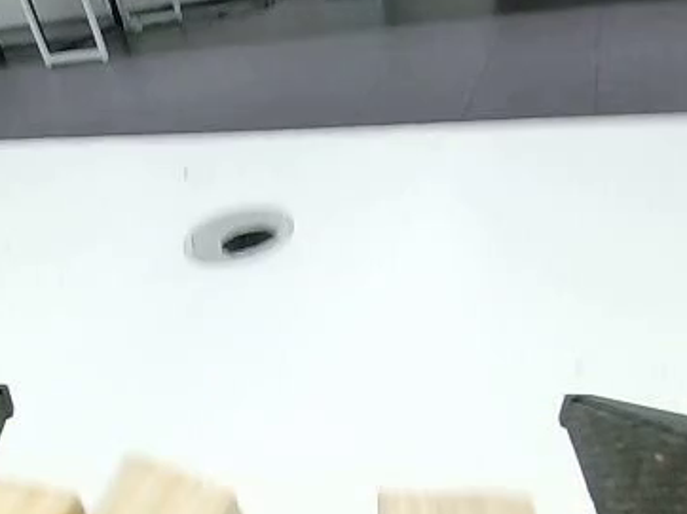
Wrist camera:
<question>Let me know the depth of point 625,268. Answer in centimetres.</question>
<answer>24.1 cm</answer>
<question>What's the range from the camera to point 249,397 (centimetres)?</question>
<answer>20.0 cm</answer>
<question>Which is the far one, point 238,148 or point 232,262?</question>
<answer>Point 238,148</answer>
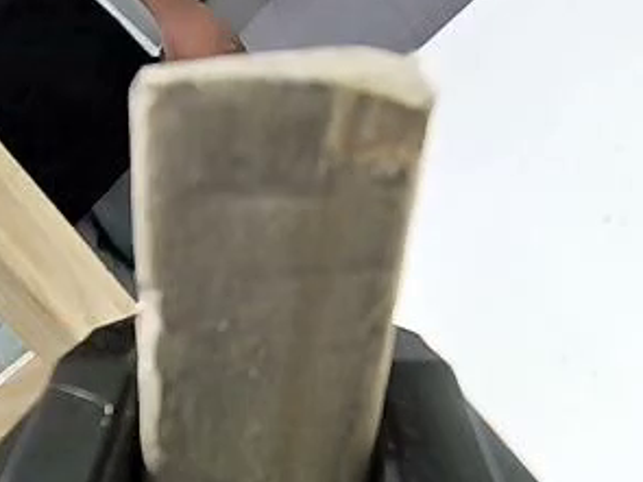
<question>Let me know the depth of point 380,365. Answer in centimetres.</question>
<answer>6.4 cm</answer>
<question>What's the range from the camera to point 9,395 (centimetres)?</question>
<answer>21.9 cm</answer>
<question>Which is the far one, point 524,354 or point 607,463?</question>
<answer>Point 524,354</answer>
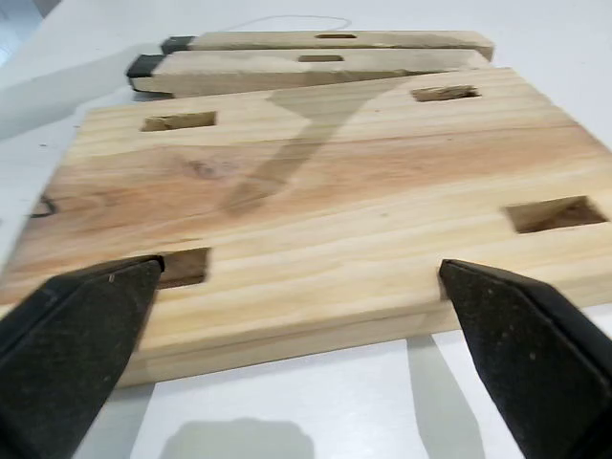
<question>Let me know the depth of point 271,283. Answer in centimetres.</question>
<answer>9.9 cm</answer>
<question>What's the range from the camera to point 167,348 (centimetres)?</question>
<answer>8.9 cm</answer>
<question>Which is the far one, point 98,246 or point 338,158?</question>
<answer>Point 338,158</answer>
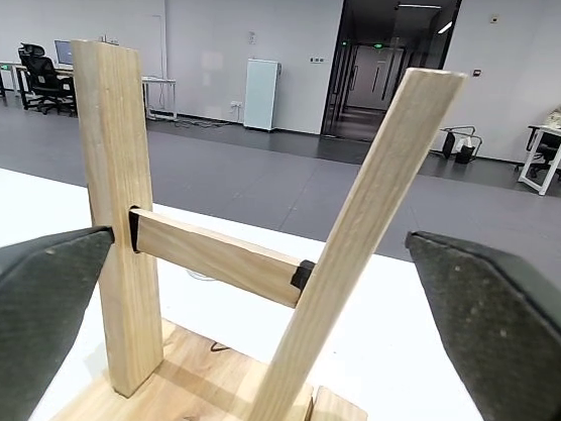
<question>Let me know the depth of point 84,257. Answer in centimetres.</question>
<answer>7.7 cm</answer>
<question>What's the range from the camera to point 131,154 (centimetres)?</question>
<answer>17.8 cm</answer>
<question>Which is the far one, point 301,350 or point 138,94?</question>
<answer>Point 138,94</answer>
